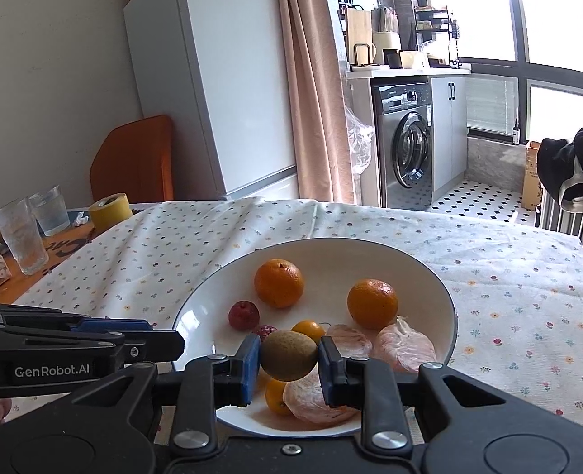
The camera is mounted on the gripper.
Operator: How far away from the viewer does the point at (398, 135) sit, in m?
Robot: That's 1.68m.
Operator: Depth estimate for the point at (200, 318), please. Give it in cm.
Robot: Close to 26cm.
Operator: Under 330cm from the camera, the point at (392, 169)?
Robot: Yes.
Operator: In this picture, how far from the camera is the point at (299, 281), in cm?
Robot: It's 28cm away.
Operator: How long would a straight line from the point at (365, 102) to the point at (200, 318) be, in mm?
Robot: My estimate is 1479mm.
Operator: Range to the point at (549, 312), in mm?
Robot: That's 230mm.
